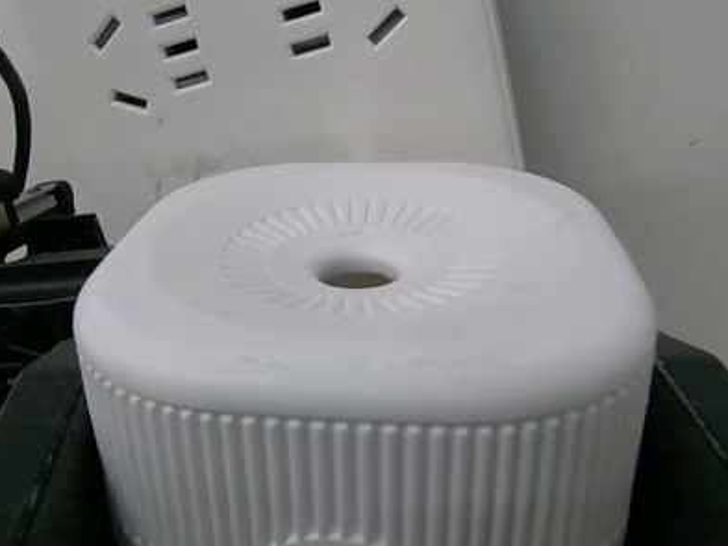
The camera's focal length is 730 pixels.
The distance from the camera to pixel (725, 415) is three inches.
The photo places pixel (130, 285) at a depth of three inches.
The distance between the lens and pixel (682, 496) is three inches.
